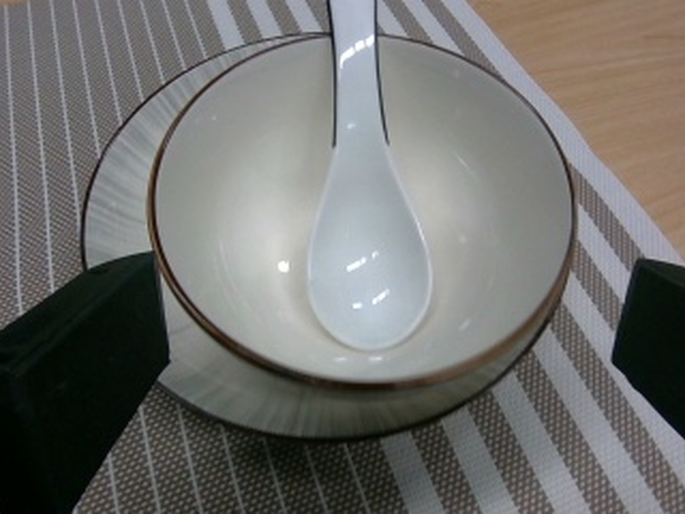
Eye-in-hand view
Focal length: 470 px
> Along the viewing direction, how far away is the shallow striped saucer located at (123, 193)? No need to be exact.
About 0.18 m.
> Along the viewing direction, how far away is the glossy white ceramic soup spoon located at (364, 247)? No need to be exact.
About 0.16 m.
> Along the viewing direction, how far away is the point at (35, 221)? No need to be exact.
About 0.21 m.
> Along the viewing direction, how far away is the point at (200, 264)? No need to be exact.
About 0.15 m.
> Along the viewing direction, how far away is the point at (343, 268)? No need to be exact.
About 0.16 m.
> Along the viewing direction, how far away is the point at (277, 28)? No need to be exact.
About 0.27 m.
> What depth would a depth sensor at the camera report for the point at (536, 416)? No need to be exact.
About 0.17 m.
